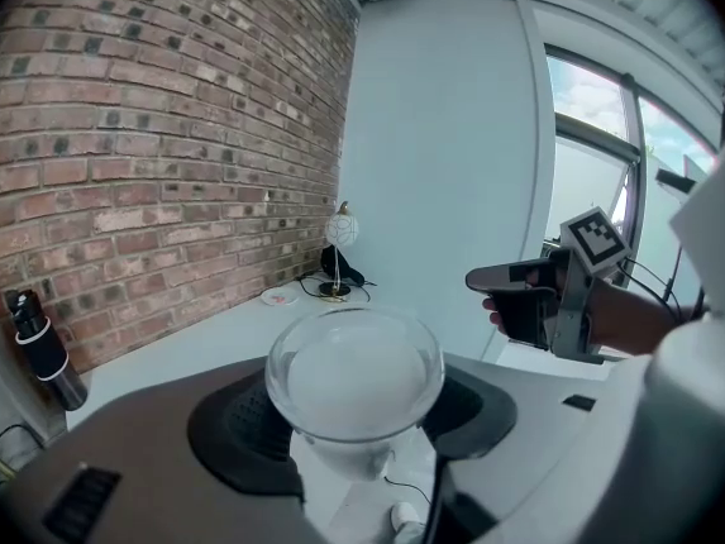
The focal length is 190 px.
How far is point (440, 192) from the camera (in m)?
0.897
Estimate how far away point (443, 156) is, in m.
0.851
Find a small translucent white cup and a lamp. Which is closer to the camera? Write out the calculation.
Small translucent white cup: pixel (353, 376), depth ≈ 7.7 cm
Lamp: pixel (343, 227), depth ≈ 65.6 cm
Comparison: 7.7 < 65.6
Answer: small translucent white cup
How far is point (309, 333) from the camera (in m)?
0.093
